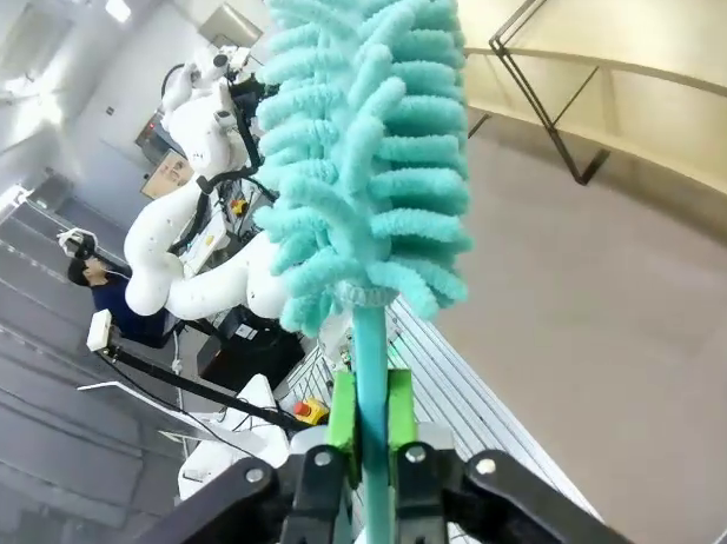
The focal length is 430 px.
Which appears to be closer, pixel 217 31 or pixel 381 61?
pixel 381 61

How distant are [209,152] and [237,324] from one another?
170.5 cm

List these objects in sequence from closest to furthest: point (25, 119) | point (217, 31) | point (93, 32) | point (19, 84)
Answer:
point (19, 84), point (25, 119), point (93, 32), point (217, 31)

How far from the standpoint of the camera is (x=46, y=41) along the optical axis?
2231mm

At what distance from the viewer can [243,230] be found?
2.448m

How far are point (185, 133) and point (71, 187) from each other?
5.926 metres

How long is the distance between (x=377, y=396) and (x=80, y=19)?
406.1cm

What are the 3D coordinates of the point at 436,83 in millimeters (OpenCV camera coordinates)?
(20, -52, 109)

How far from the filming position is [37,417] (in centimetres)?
272.0

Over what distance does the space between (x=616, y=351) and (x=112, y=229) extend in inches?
255.11

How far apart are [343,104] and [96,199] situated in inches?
263.95

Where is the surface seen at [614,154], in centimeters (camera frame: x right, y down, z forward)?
(49.7, -23.4, 72.5)

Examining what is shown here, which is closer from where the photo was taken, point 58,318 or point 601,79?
point 601,79

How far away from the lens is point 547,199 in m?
0.802

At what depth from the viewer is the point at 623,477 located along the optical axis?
1.537 feet

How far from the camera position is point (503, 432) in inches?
28.62

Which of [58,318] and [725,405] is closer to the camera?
[725,405]

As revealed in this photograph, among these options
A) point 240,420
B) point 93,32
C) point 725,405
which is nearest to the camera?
point 725,405

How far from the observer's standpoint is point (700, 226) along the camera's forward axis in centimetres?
53.9

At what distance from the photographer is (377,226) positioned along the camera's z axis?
0.108 metres

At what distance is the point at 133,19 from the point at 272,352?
4.589 meters

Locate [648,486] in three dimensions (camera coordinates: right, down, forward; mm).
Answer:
(388, 290, 436)

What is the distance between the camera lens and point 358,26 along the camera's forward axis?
107 millimetres
